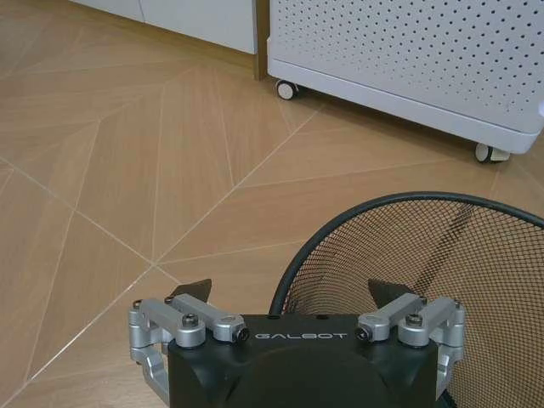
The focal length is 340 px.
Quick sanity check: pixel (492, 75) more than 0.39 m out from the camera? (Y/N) Y
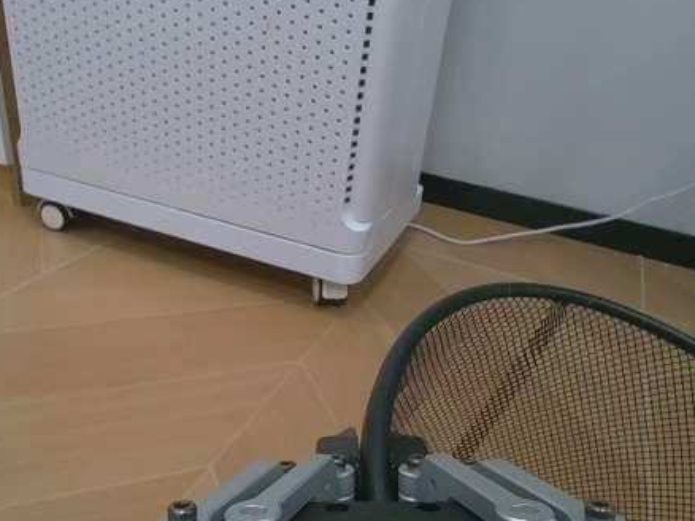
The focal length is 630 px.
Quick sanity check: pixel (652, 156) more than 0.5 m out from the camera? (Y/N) Y
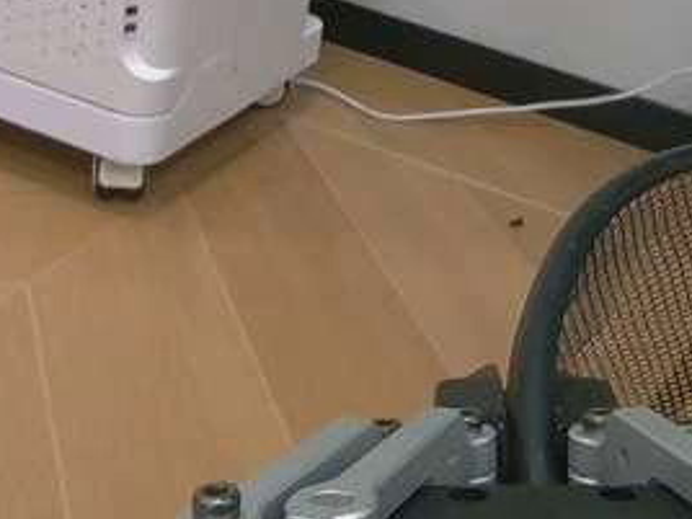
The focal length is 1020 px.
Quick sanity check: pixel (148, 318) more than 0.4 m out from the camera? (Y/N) Y
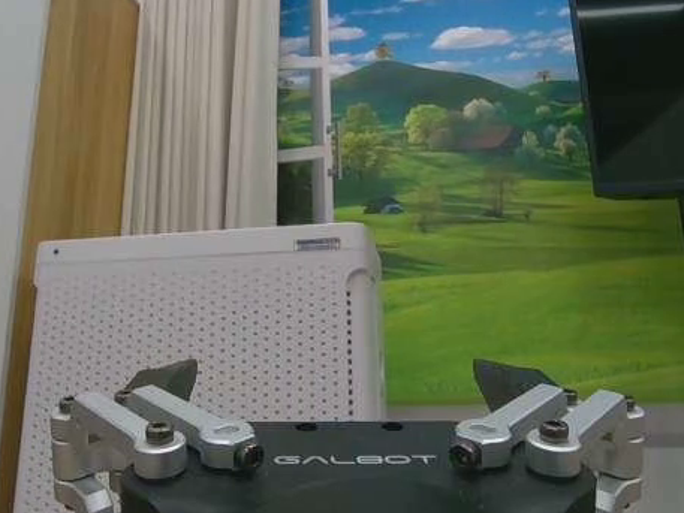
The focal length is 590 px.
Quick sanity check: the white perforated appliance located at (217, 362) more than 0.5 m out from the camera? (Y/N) Y
